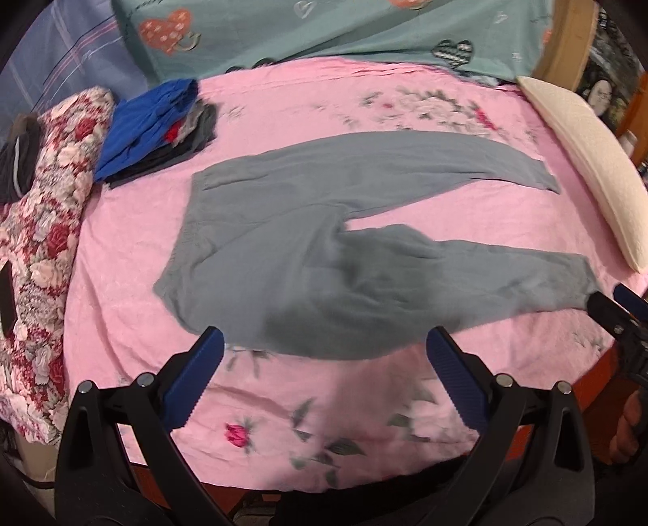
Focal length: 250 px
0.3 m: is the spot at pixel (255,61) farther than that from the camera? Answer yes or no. Yes.
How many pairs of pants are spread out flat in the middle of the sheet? Just one pair.
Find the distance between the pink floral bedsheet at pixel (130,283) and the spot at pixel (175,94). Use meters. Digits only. 0.312
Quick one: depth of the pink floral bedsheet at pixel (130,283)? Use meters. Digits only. 0.286
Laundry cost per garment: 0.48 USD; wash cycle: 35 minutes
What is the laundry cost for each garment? 0.48 USD
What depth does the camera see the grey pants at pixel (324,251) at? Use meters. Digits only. 0.284
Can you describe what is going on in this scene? A pair of grey pants is spread out on a pink floral sheet, with black gripper arms with dark blue pads reaching in from the bottom. A small stack of folded clothes sits at the upper left beside a red and white floral fabric, and a cream cushion lies at the right.
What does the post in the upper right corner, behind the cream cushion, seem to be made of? It looks like it is made of wood.
